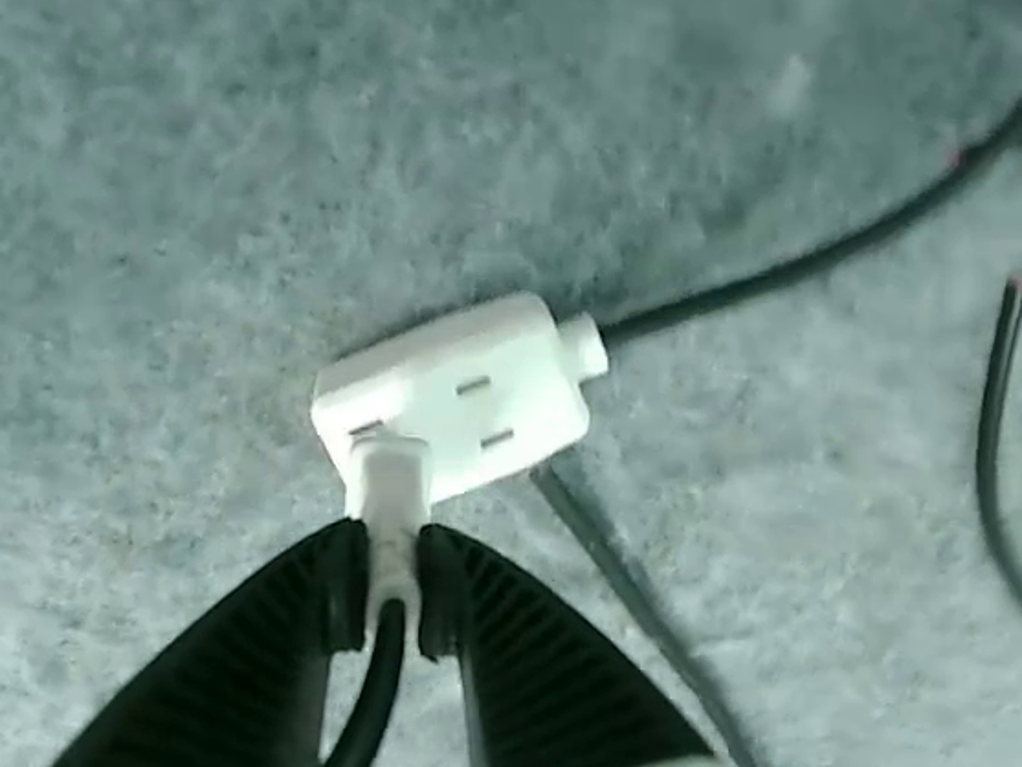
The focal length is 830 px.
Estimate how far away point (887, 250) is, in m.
0.168
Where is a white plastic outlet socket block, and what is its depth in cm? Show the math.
Location: (477, 384)
Opposite edges: (330, 455), (602, 345)
Size in pixels = √((602 − 330)² + (455 − 345)²) = 293 px
Real size ≈ 5.6 cm
Distance = focal length × real size / size in pixels = 830 × 5.6 / 293 = 15.9 cm
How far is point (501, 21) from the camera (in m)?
0.144
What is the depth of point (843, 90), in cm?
15.4
